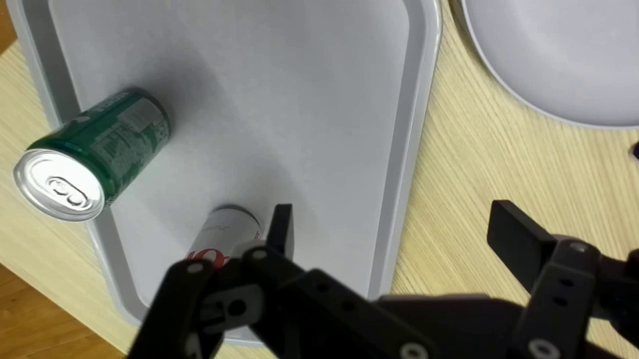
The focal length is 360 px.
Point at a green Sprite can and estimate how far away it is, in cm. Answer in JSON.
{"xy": [109, 135], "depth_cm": 23.7}
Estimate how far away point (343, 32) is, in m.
0.263
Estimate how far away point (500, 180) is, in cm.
31.8
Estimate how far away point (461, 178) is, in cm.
32.0
